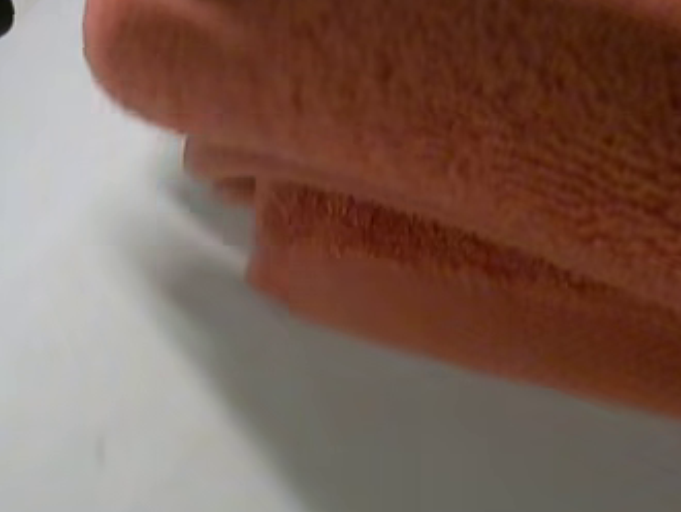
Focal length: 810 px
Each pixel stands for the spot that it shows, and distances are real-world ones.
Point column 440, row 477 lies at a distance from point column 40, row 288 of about 16 cm.
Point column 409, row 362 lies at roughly 17 cm from the camera.
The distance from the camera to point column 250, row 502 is 16 cm.
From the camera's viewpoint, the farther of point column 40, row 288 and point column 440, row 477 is point column 40, row 288.
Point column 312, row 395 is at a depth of 17 cm.
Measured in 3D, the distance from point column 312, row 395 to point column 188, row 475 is 3 cm.
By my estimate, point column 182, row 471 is 17 cm from the camera.
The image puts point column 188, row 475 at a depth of 17 cm.
